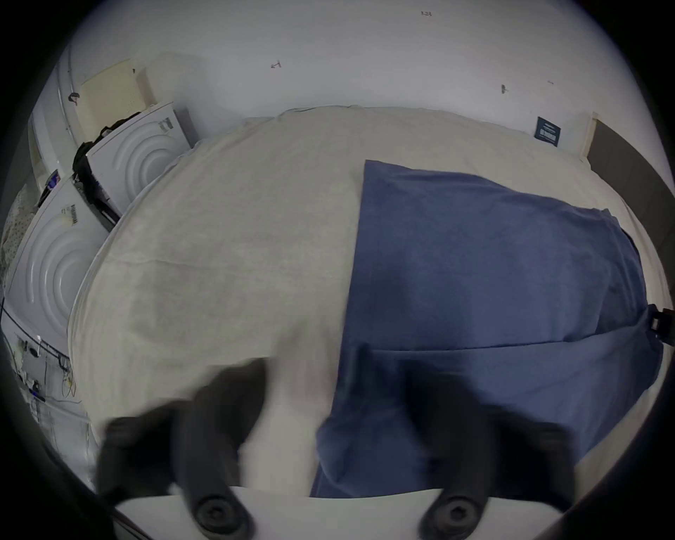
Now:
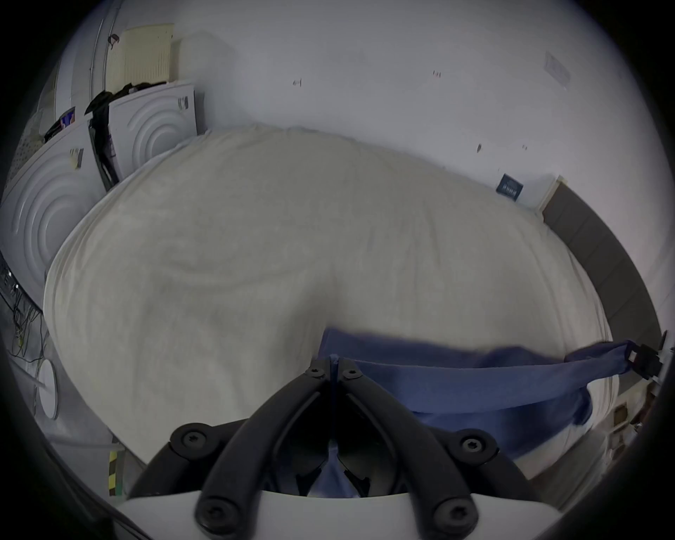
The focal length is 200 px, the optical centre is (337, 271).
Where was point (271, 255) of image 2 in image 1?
[237, 301]
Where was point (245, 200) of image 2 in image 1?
[215, 216]
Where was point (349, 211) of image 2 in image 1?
[360, 193]
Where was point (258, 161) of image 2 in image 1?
[239, 159]
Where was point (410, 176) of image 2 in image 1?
[436, 130]
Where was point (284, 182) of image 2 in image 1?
[265, 175]
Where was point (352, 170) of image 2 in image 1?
[358, 137]
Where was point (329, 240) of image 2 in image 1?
[326, 254]
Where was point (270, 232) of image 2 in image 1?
[238, 260]
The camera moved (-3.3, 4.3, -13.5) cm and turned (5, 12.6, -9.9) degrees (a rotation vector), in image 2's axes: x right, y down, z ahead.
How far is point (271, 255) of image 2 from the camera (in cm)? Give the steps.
In image 1: (237, 301)
Lens distortion: too large to triangulate
Estimated depth ~ 27.0 cm
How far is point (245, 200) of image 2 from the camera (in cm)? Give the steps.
In image 1: (215, 216)
Lens distortion: too large to triangulate
Estimated depth ~ 34.4 cm
